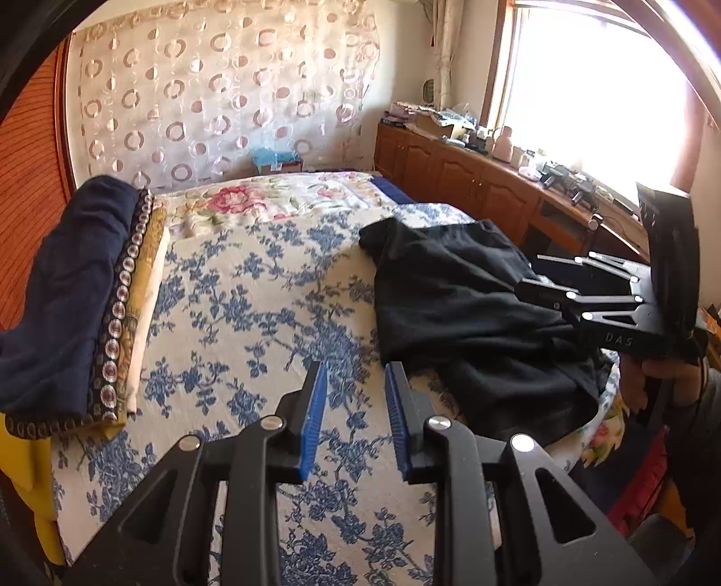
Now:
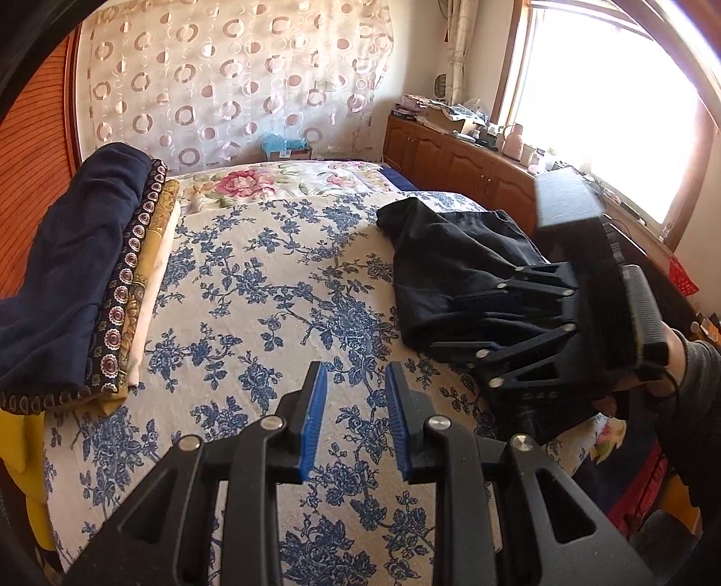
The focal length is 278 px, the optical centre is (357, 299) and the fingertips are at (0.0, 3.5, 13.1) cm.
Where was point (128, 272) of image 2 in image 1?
[120, 306]
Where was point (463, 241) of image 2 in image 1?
[443, 259]
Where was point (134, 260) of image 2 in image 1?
[125, 293]
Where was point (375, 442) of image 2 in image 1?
[354, 462]
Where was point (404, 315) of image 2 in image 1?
[385, 337]
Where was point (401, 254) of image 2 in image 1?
[381, 275]
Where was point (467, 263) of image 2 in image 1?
[448, 280]
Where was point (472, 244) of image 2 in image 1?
[452, 261]
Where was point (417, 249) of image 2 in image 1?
[396, 269]
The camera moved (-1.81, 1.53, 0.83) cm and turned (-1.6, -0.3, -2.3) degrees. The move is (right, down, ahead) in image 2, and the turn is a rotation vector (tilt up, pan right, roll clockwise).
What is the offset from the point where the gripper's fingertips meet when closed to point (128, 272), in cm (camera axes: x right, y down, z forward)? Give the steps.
Match in image 1: (120, 306)
Lens distortion: too large to triangulate
Estimated depth ≈ 17.6 cm
Right of the camera ≈ -19.6 cm
Down from the camera ≈ -2.3 cm
From the fingertips = (right, down, depth) - fingertips = (-19.6, -2.3, 17.6) - (0.0, 3.5, 13.1) = (-19.6, -5.8, 4.5) cm
Is that point where the fingertips would close? no
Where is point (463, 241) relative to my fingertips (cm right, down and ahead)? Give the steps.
Match in image 1: (443, 259)
Lens distortion: too large to triangulate
Estimated depth ≈ 28.7 cm
Right of the camera ≈ 11.6 cm
Down from the camera ≈ -6.5 cm
From the fingertips = (right, down, depth) - fingertips = (11.6, -6.5, 28.7) - (0.0, 3.5, 13.1) = (11.6, -10.0, 15.6) cm
Is that point where the fingertips would close? no
